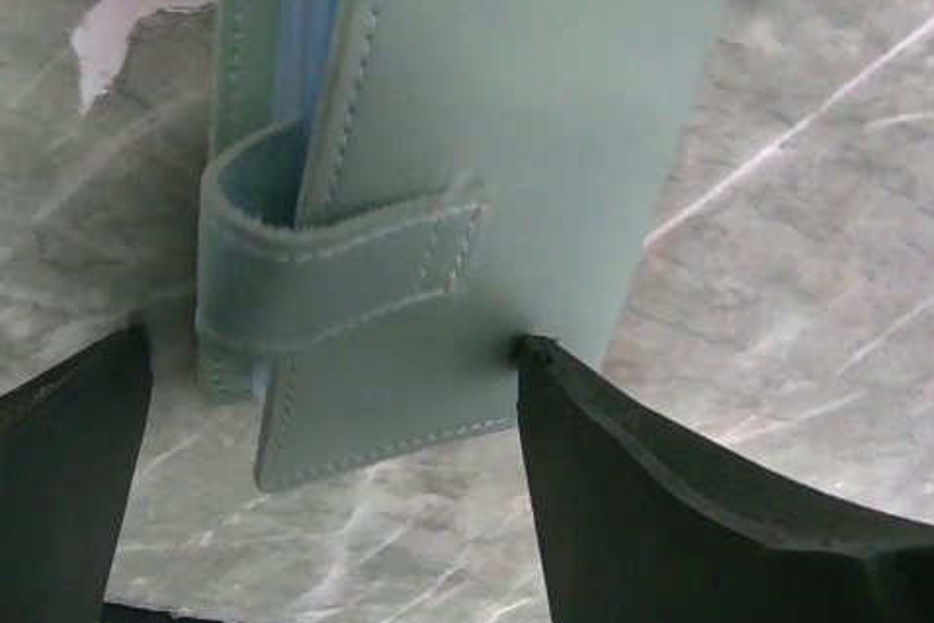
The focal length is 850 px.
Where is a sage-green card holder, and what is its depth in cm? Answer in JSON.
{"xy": [426, 202], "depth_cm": 11.6}
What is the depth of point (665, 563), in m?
0.075
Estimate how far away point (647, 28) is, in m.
0.122
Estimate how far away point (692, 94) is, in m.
0.137
